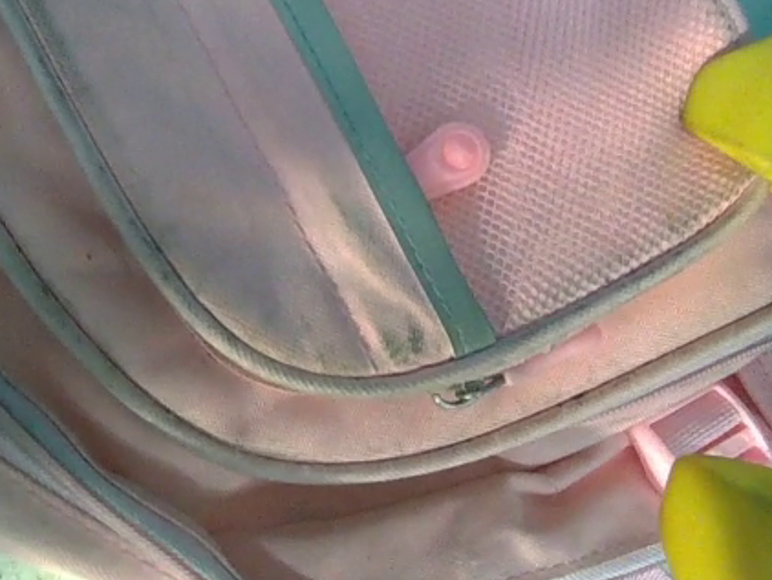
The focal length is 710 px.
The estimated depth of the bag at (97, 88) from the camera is 142mm.
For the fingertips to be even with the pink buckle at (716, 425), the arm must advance 80mm.
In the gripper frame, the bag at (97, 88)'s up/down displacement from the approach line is 34mm up.
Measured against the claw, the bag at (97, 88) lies left.
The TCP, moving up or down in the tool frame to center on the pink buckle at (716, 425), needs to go 59mm down.
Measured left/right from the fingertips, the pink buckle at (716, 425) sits 110mm to the right.
